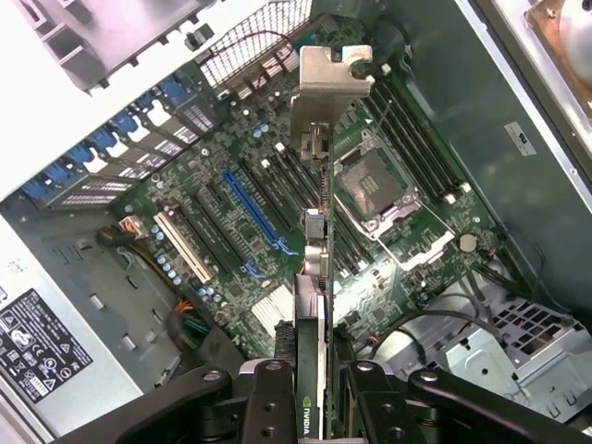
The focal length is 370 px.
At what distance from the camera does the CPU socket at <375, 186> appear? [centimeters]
Approx. 38.5 cm.

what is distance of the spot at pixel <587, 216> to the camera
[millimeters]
Approx. 256 mm.

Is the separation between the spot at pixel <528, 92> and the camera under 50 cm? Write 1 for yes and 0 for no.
1

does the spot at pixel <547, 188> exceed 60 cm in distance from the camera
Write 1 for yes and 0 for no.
0

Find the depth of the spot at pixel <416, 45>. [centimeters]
Approx. 32.3 cm.

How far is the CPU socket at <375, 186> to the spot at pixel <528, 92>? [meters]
Approx. 0.169 m.

